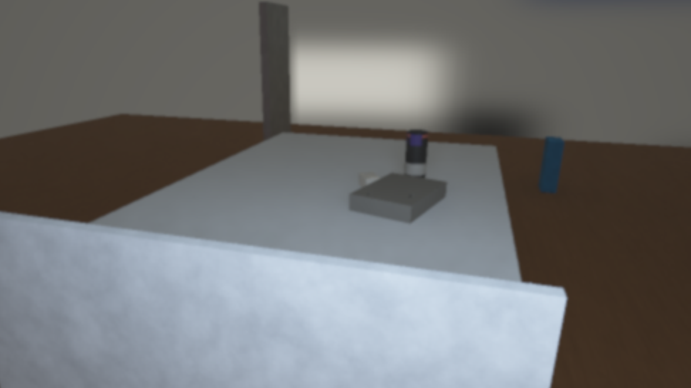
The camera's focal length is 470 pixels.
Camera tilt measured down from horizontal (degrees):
18
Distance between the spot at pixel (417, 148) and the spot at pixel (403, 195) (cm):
20.5
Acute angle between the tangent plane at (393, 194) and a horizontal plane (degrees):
0
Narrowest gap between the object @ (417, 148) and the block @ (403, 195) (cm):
3.6
